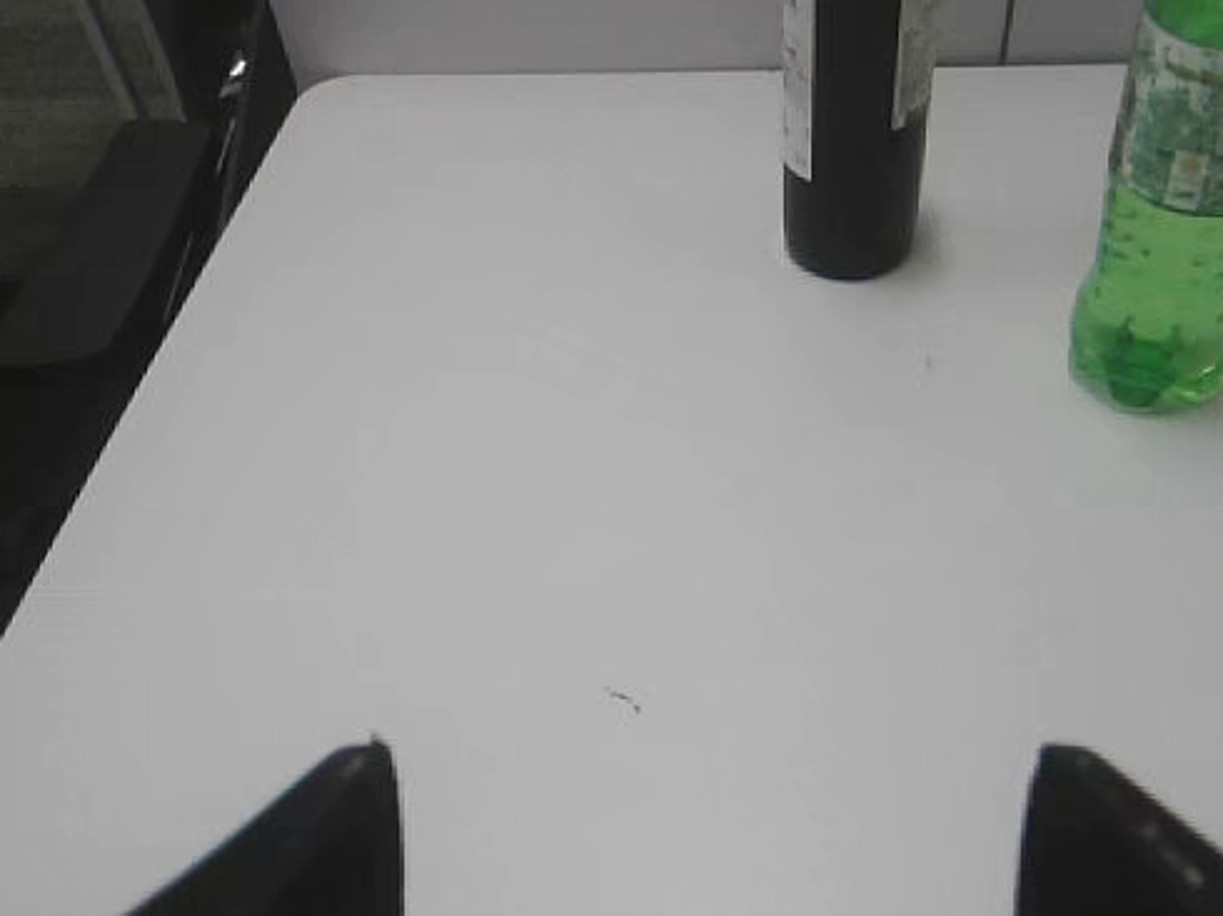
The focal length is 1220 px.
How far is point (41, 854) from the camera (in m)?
0.35
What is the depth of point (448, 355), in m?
0.49
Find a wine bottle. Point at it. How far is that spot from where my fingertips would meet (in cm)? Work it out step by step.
Where the fingertips would meet: pixel (706, 842), depth ≈ 12.0 cm
Wine bottle: pixel (862, 21), depth ≈ 44.2 cm
Forward = object depth - fingertip depth = 44.2 - 12.0 = 32.2 cm
Right of the fingertips ≈ 6.2 cm
Down from the fingertips ≈ -20.8 cm
Total distance = sqrt(forward^2 + right^2 + down^2) = sqrt(32.2^2 + 6.2^2 + (-20.8)^2) = 38.8 cm
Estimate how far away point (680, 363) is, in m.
0.49
